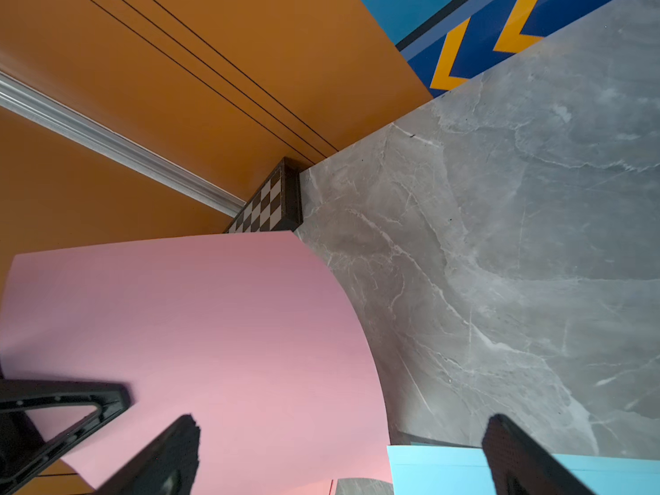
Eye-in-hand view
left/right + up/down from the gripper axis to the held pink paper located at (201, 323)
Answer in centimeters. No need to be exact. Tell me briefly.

Go 10 centimeters left and 4 centimeters down.

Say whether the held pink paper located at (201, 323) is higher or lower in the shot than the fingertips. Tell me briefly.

In the shot, the held pink paper located at (201, 323) appears higher than the fingertips.

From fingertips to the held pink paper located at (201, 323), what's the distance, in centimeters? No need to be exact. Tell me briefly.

15 centimeters, roughly.

